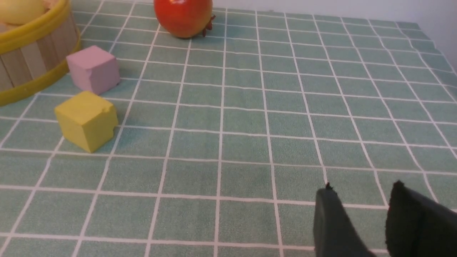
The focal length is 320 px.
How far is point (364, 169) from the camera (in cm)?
30.2
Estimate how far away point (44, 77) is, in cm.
33.9
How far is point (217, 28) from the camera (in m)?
0.482
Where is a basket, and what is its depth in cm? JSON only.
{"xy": [37, 45], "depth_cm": 31.9}
